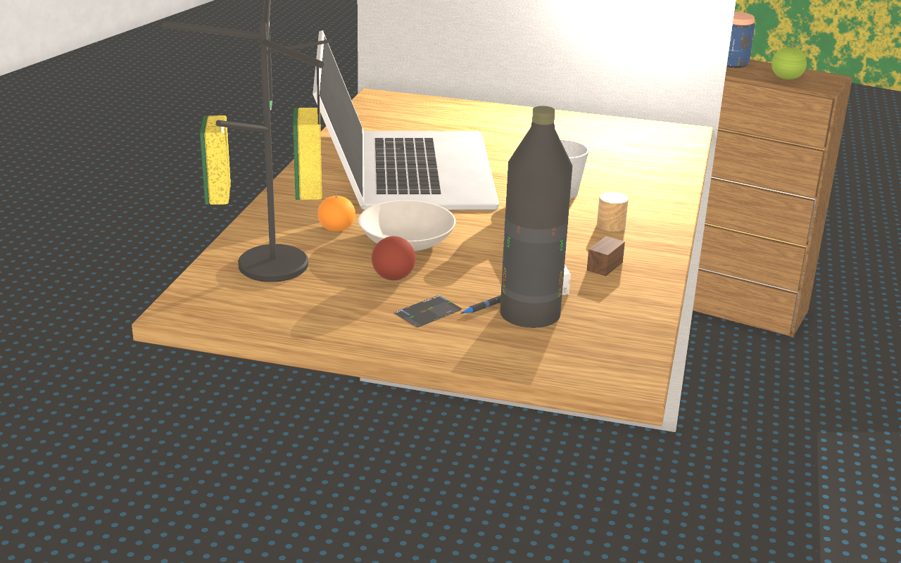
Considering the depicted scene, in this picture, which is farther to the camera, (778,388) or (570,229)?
(778,388)

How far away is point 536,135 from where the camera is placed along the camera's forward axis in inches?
64.09

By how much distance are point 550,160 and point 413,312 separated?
309 millimetres

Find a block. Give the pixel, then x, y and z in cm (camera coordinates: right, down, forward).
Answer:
(605, 255), at (23.8, -3.9, 186.7)

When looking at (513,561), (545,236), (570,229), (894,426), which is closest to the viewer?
(545,236)

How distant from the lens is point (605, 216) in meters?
2.014

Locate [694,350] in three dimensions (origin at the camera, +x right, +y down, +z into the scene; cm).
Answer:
(63.0, 17.9, 315.1)

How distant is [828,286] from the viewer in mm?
3491

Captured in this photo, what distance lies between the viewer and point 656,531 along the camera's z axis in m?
2.506

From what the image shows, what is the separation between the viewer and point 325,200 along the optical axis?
77.74 inches

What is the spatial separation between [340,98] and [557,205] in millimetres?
680

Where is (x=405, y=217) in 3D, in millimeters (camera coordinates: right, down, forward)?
(-75, -105, 2013)

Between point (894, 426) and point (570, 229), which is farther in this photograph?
point (894, 426)

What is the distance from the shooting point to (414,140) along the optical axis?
2328mm

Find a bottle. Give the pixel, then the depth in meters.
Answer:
[536, 225], 1.659 meters

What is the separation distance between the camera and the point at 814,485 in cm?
266.0

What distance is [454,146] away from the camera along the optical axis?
2308 mm

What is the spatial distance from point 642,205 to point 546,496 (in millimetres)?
770

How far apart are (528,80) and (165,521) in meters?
1.175
